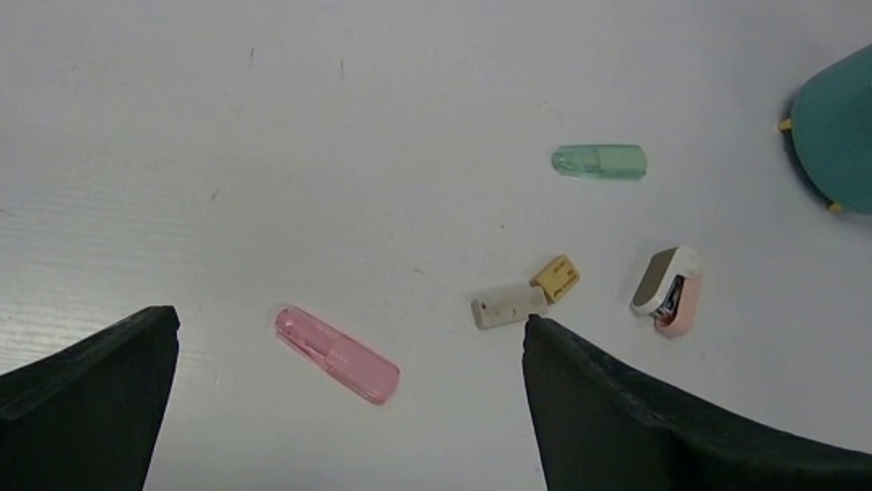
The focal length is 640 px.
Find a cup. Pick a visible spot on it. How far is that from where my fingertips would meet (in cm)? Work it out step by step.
Where the fingertips would meet: pixel (345, 326), depth ≈ 14.9 cm
Cup: pixel (846, 127), depth ≈ 53.2 cm
Forward = object depth − fingertip depth = 53.2 − 14.9 = 38.3 cm
Right of the fingertips ≈ 40.7 cm
Down from the fingertips ≈ -12.4 cm
Total distance = √(forward² + right² + down²) = √(38.3² + 40.7² + (-12.4)²) = 57.2 cm
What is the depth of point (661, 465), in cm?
7.7
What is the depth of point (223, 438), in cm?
36.5
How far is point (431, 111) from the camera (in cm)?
46.7
